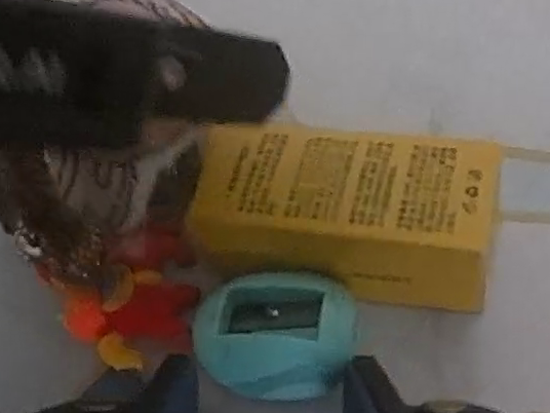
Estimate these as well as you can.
[request] Tell me the width of the yellow box at pixel (353,208) in the real world.
[reply] The yellow box at pixel (353,208): about 0.036 metres.
[request] gripper aperture needed for the teal pencil sharpener at pixel (276,336)?
[reply] Around 0.038 metres across.
[request] Depth of the teal pencil sharpener at pixel (276,336) from the viewer?
[reply] About 0.168 metres.
[request] Give the true size of the yellow box at pixel (353,208) along its longest axis.
[reply] Around 0.072 metres, longest side.
[request] What depth would a depth sensor at the camera report for the yellow box at pixel (353,208)?
[reply] The yellow box at pixel (353,208) sits about 0.173 metres away.
[request] What's the length of the vector from the teal pencil sharpener at pixel (276,336) to the yellow box at pixel (353,208)?
[reply] It's about 0.034 metres.
